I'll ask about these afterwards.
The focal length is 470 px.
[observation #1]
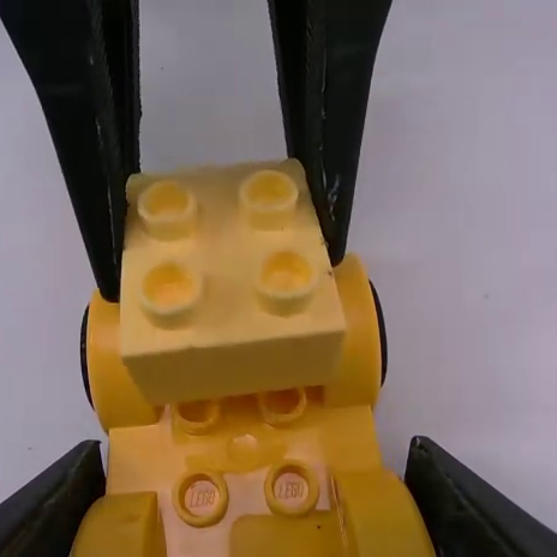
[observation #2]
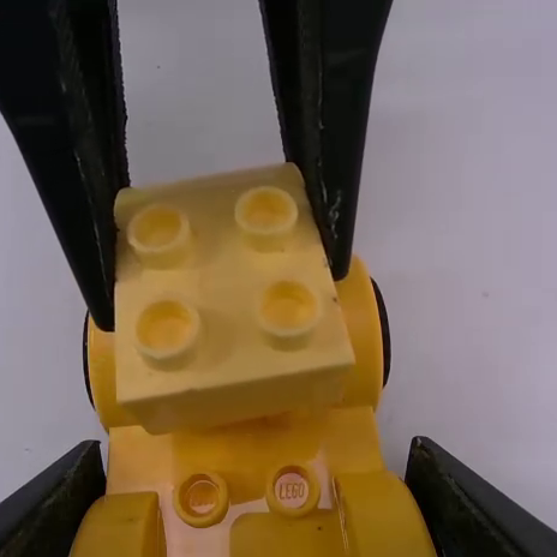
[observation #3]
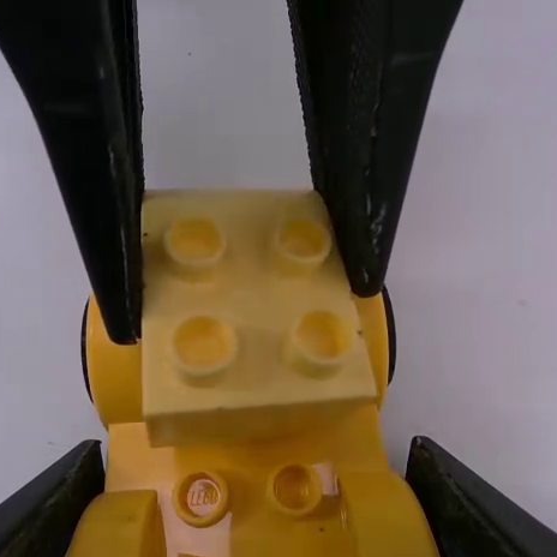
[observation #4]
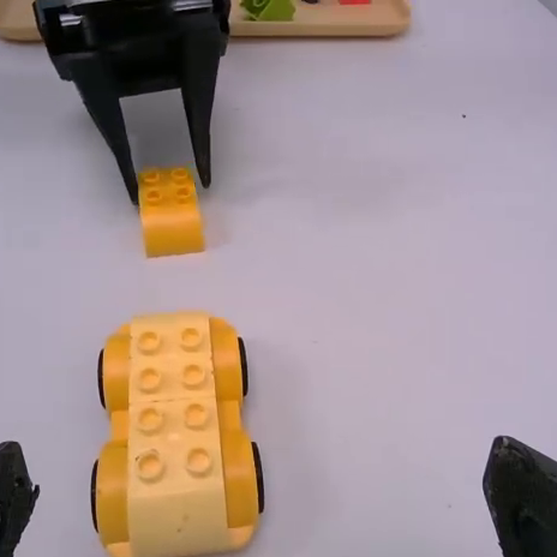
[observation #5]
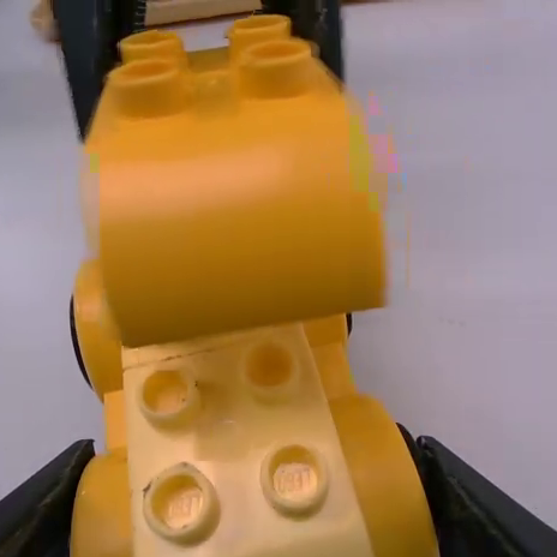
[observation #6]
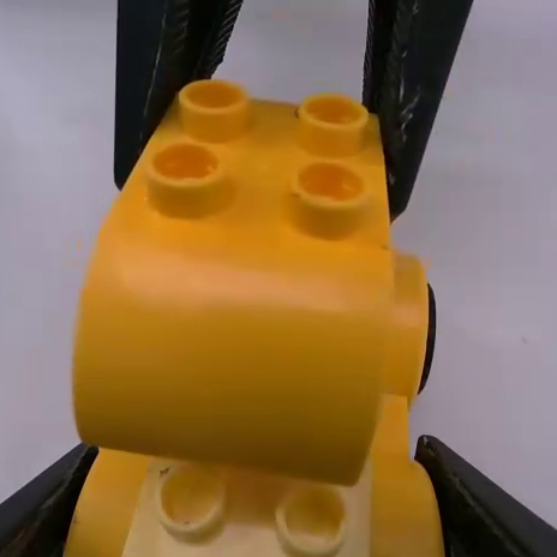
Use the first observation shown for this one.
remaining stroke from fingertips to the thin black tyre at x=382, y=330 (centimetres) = 1.3
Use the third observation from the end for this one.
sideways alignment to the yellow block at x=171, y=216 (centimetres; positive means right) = -4.6
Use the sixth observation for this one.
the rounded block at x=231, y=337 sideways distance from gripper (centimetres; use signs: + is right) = -0.3
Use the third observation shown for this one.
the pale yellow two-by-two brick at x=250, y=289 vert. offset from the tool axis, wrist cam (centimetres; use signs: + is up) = 4.1
